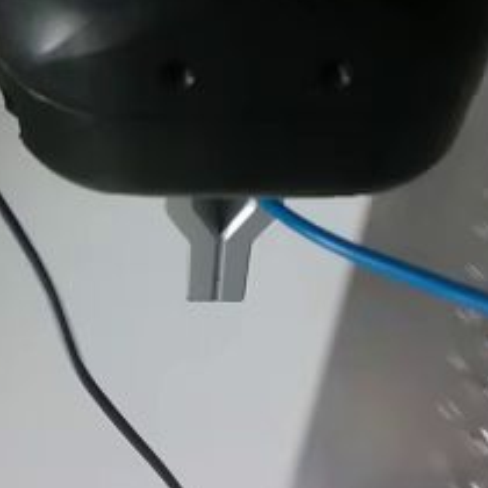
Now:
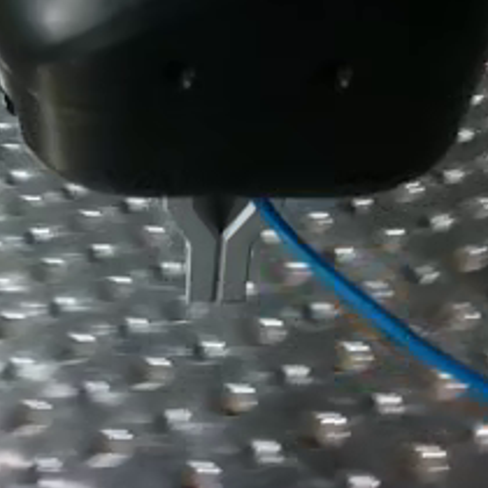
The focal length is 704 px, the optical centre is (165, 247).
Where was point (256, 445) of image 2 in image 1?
out of view
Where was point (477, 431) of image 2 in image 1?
out of view
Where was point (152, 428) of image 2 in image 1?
out of view
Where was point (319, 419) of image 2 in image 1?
out of view
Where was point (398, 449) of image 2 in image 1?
out of view
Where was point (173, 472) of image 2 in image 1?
out of view
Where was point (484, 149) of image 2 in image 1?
out of view
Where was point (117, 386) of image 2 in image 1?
out of view
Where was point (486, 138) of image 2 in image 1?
out of view
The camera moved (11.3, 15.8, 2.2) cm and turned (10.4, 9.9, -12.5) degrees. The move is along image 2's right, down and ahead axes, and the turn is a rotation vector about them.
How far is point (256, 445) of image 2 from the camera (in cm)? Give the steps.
Same point in image 1: out of view, so can't triangulate
Depth ~ 14.8 cm
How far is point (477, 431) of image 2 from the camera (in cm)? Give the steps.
Same point in image 1: out of view, so can't triangulate
Depth ~ 14.6 cm
